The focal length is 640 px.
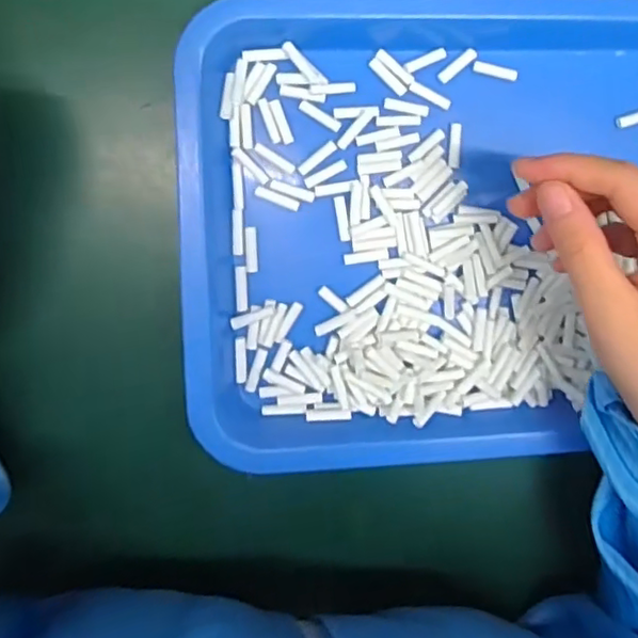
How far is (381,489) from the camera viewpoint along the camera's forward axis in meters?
0.367

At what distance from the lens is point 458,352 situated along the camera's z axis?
1.081 ft

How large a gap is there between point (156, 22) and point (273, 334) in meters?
0.171

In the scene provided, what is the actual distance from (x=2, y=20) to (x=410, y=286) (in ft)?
0.773

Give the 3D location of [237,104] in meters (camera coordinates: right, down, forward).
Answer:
(-0.039, -0.107, 0.303)

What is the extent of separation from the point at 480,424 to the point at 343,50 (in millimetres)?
203

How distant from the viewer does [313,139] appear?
1.019ft

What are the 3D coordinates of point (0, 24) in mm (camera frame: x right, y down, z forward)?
(-151, -144, 304)

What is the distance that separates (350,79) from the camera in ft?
0.996

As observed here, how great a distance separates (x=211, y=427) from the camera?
0.317m

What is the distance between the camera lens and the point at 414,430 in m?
0.332

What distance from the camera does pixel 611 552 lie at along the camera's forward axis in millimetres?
310

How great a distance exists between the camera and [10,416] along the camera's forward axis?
0.350 m

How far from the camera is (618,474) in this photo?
0.281 metres

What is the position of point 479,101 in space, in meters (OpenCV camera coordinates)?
(0.083, -0.113, 0.307)
